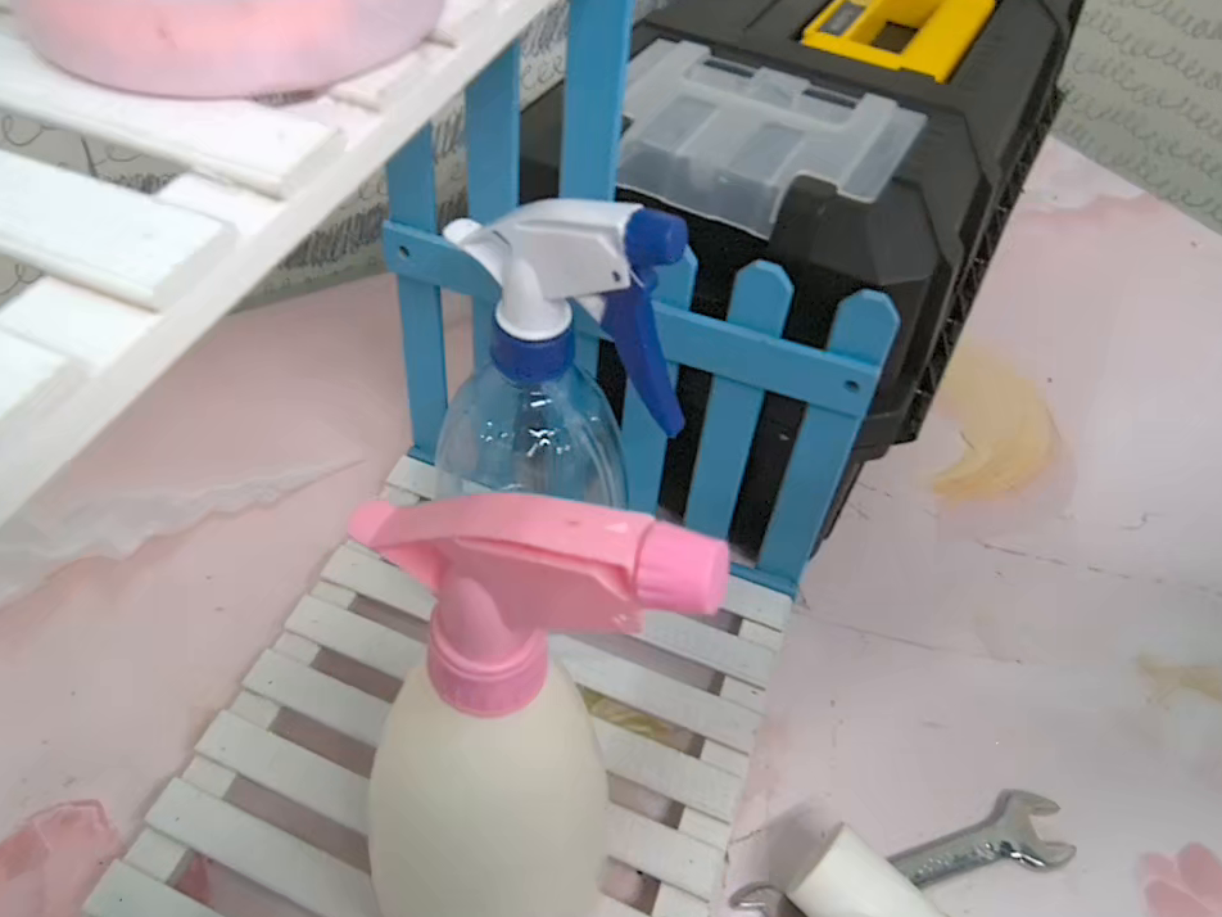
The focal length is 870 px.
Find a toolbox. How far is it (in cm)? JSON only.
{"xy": [841, 95], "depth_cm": 38.0}
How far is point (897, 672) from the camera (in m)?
0.410
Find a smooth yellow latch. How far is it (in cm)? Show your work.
Location: (901, 21)
Opposite edges: (831, 2), (975, 41)
Size in pixels = √((975 - 831)² + (41 - 2)²) = 149 px
Actual size ≈ 7.5 cm
Distance = focal length · actual size / size in pixels = 870 · 7.5 / 149 = 43.8 cm
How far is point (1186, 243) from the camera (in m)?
0.661
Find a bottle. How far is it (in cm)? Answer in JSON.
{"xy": [490, 775], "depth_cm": 22.8}
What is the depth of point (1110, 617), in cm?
43.6
